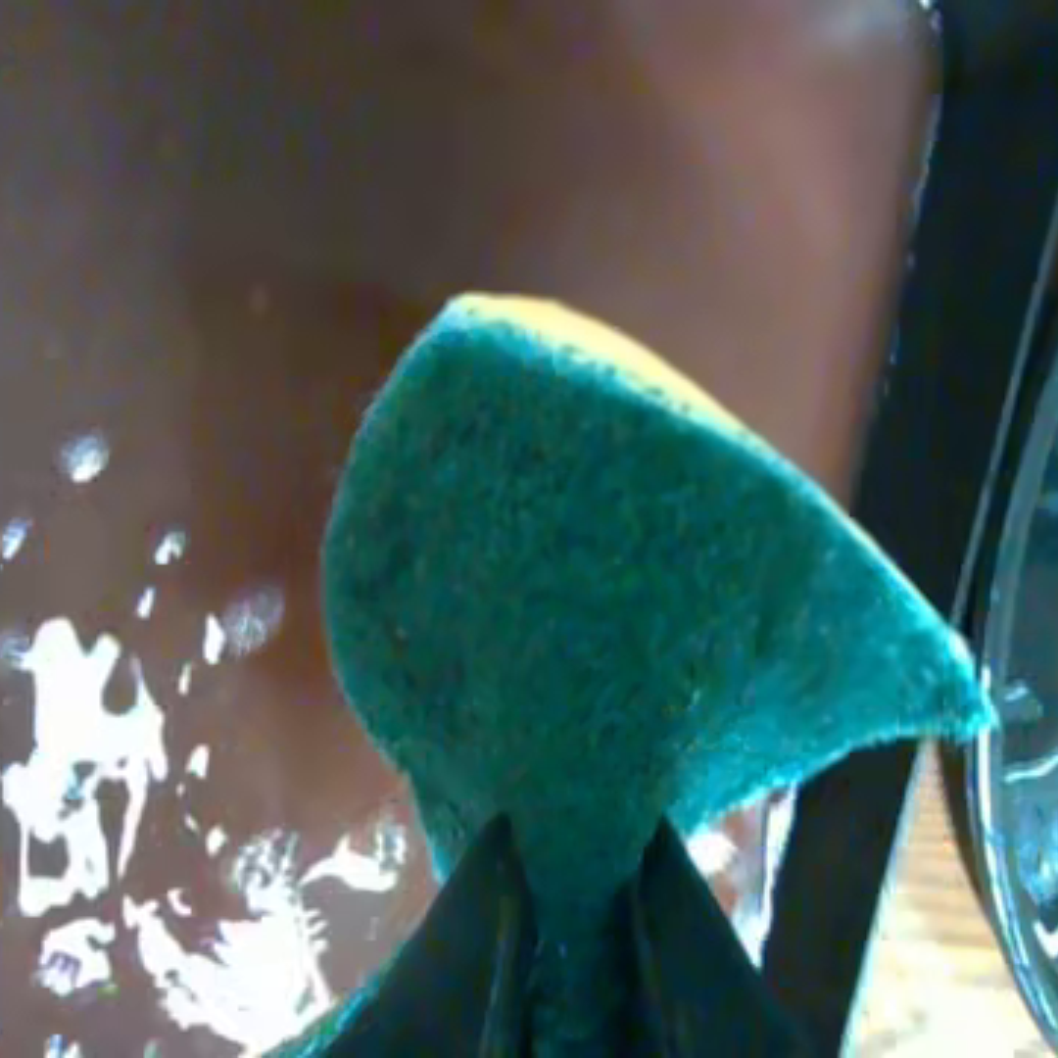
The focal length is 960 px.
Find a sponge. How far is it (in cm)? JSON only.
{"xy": [630, 633], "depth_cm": 8.8}
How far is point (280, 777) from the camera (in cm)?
17.8
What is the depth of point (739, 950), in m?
0.067
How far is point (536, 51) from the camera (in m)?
0.166
